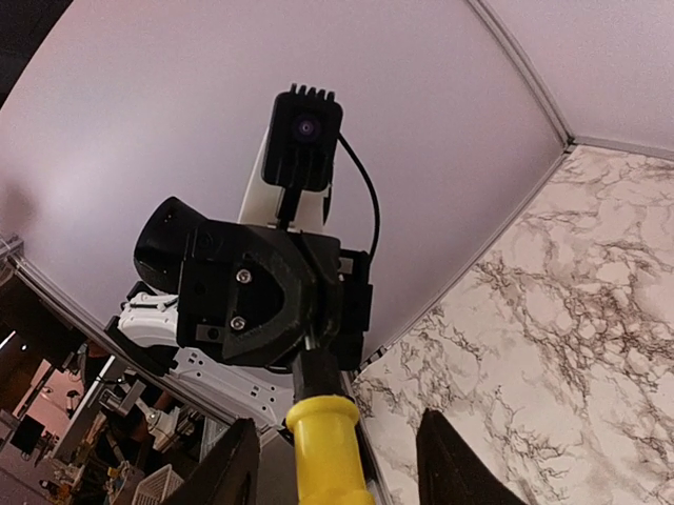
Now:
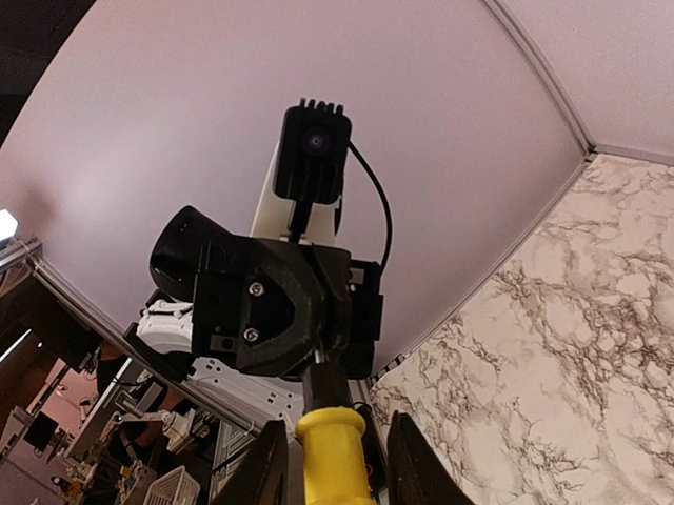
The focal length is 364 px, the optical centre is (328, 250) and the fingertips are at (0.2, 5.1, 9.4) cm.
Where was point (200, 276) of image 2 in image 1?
[186, 263]
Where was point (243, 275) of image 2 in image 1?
[231, 262]
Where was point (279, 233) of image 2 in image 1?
[267, 220]
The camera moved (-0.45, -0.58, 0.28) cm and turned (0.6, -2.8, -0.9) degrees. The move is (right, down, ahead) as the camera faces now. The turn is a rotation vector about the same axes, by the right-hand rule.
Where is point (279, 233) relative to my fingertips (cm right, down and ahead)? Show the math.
Match in image 1: (267, 220)
Lens distortion: small
With the camera's turn undone = (267, 220) rotated by (-0.6, 2.8, 0.9) degrees = (286, 223)
Disparity in y = 223 - 233 = -10 px
Pixels from centre = 223 - 250 = -27 px
Depth = (focal length * move down - pixels from centre * move ahead) / disparity = (364 * (-0.58) - (-27) * 0.28) / (-10) = (-211.12 - (-7.56)) / (-10) = -203.56 / (-10) = 20.4 cm
Right of the camera = (x - centre x) * depth / focal length = (279 - 328) * 20.4 / 364 = -2.7 cm
Down from the camera = (y - centre y) * depth / focal length = (233 - 250) * 20.4 / 364 = -1.0 cm
From the fingertips = (right, down, depth) - fingertips = (-2.7, -1.0, 20.4) - (0.2, 5.1, 9.4) = (-2.9, -6.1, 11.0) cm
Would the fingertips close on that exact spot? no
